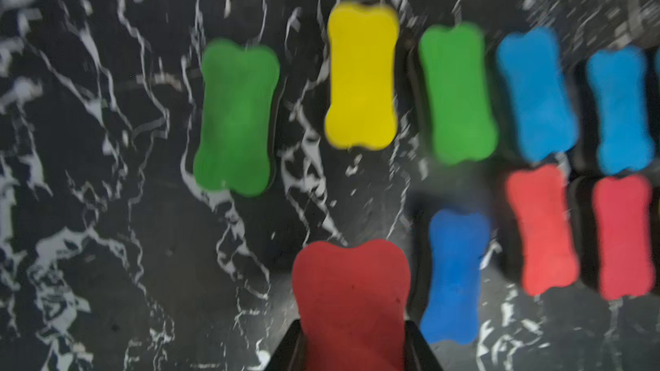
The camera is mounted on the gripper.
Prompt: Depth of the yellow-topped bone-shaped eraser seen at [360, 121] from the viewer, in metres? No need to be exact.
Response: 0.15 metres

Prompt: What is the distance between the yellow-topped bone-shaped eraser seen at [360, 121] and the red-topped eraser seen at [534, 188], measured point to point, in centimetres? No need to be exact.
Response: 11 centimetres

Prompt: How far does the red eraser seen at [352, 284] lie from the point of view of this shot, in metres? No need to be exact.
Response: 0.09 metres

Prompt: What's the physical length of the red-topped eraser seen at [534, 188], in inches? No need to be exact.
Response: 3 inches

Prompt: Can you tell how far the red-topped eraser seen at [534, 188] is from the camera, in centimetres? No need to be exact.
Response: 16 centimetres

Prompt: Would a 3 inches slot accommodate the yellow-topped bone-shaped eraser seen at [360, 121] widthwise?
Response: yes

